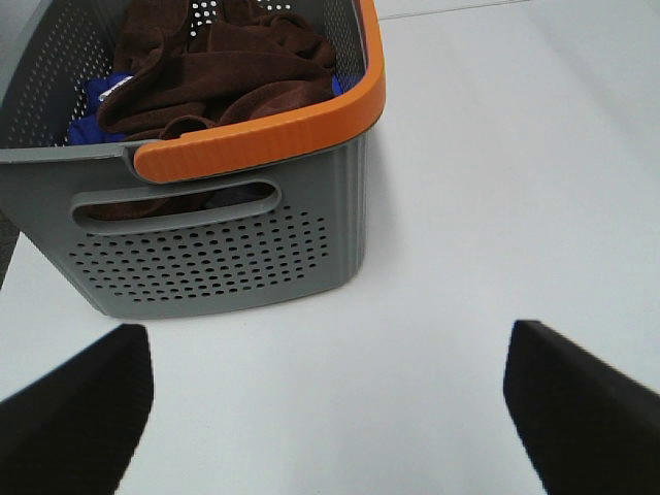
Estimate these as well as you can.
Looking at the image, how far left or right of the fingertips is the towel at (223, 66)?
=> 8.3 centimeters left.
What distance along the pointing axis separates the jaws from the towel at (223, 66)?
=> About 34.7 centimeters.
